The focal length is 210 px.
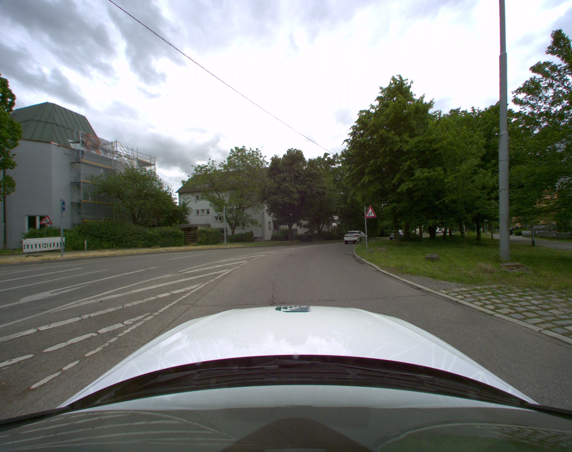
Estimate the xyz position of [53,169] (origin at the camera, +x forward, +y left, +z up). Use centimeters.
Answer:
(2028, 2245, 517)

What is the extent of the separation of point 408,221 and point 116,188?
1061 inches

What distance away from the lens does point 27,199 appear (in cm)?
1939

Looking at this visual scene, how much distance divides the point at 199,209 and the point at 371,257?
1491 inches

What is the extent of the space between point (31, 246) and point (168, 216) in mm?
13471

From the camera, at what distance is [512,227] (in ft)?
27.6

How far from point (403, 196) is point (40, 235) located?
28.6 m

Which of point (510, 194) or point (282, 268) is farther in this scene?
point (510, 194)

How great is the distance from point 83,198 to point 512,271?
1218 inches

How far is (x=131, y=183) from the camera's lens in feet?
73.9

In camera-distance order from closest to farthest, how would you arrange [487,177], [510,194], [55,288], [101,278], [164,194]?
1. [55,288]
2. [101,278]
3. [510,194]
4. [487,177]
5. [164,194]

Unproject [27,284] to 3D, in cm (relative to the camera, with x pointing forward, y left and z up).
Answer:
(569, 698, -157)

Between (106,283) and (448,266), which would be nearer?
(106,283)

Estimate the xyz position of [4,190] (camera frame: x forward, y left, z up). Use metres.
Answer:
(19.27, 25.72, 3.02)

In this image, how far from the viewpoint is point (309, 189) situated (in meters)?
24.2

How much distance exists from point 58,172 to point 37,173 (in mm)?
1393

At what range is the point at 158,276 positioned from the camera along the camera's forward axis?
6623 millimetres

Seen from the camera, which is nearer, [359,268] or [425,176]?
[359,268]

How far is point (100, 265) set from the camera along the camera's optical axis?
8.92 m

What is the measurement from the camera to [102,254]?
12.5 m

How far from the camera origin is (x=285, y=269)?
7.86 metres

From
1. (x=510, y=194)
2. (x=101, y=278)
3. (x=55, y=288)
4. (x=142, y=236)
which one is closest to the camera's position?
(x=55, y=288)

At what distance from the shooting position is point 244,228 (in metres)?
38.9
